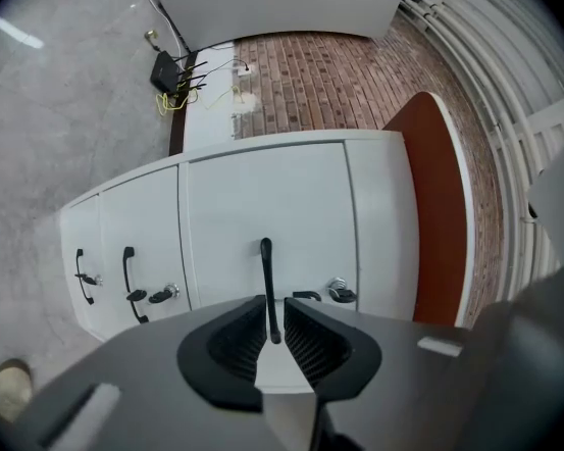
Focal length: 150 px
pixel x=315, y=90 depth from viewpoint:
731 millimeters
camera depth of pixel x=304, y=93:
732 millimeters
pixel x=196, y=130 distance from lens:
723 millimeters
camera range to pixel x=315, y=121:
734 millimeters
lens-to-pixel x=150, y=157 distance:
591 millimeters
estimated depth of pixel x=253, y=113:
736 millimeters
